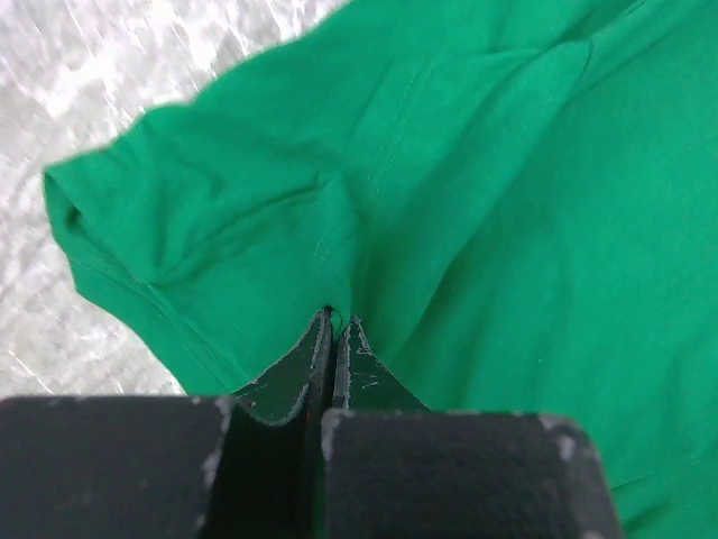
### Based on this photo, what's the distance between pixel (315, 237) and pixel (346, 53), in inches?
3.3 in

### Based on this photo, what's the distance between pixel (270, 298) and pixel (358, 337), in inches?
3.7 in

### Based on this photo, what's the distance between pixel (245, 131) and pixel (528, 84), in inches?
5.1 in

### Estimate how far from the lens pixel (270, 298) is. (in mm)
202 mm

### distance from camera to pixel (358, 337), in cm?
11.9 cm

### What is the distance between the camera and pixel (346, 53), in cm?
19.9 cm

